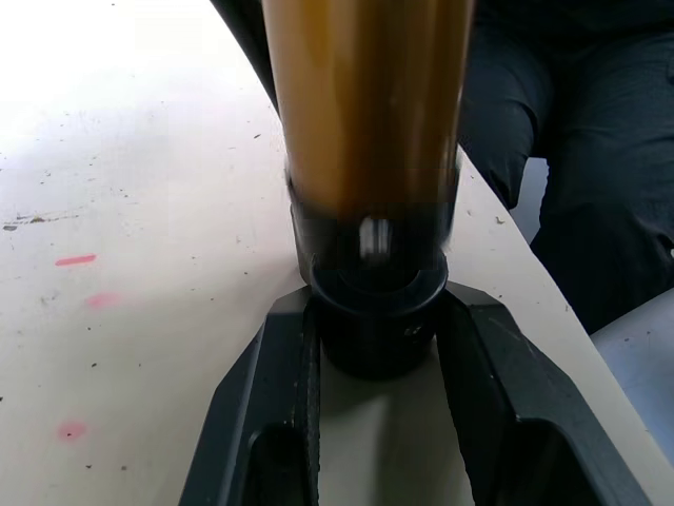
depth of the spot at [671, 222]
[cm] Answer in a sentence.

In camera coordinates, the spot at [671, 222] has a depth of 35.4 cm.

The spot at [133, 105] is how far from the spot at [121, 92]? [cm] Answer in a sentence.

The spot at [121, 92] and the spot at [133, 105] are 1.8 cm apart.

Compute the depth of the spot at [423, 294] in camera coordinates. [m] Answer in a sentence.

The spot at [423, 294] has a depth from the camera of 0.078 m.

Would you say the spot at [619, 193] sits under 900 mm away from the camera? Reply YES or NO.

YES

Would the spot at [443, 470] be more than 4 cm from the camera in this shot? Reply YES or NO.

YES

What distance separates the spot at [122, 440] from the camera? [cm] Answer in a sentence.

The range from the camera to the spot at [122, 440] is 8.6 cm.

